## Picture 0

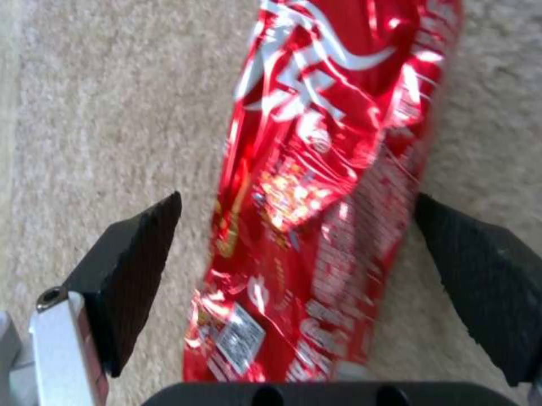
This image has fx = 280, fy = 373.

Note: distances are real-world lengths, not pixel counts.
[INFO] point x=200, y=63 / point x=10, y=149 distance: 166 millimeters.
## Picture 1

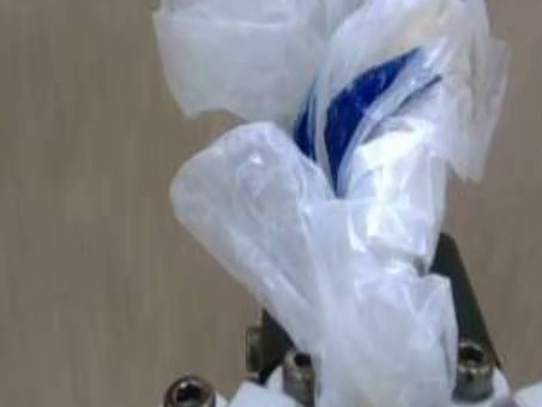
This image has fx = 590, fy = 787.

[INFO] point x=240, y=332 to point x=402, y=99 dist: 228 millimeters.
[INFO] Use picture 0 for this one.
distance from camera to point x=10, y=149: 199 millimeters.
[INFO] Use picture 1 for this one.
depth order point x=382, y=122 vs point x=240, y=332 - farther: Point x=240, y=332.
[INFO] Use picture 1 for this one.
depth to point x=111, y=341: 331 millimeters.
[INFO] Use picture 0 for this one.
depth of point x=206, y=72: 140 millimeters.
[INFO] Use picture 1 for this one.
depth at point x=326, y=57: 114 millimeters.
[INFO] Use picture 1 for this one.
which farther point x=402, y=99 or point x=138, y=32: Point x=138, y=32.
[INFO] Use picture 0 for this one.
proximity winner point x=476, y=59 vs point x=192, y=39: Point x=476, y=59.
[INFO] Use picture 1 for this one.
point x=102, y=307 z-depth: 341 millimeters.
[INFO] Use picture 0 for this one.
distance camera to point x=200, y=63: 142 millimeters.
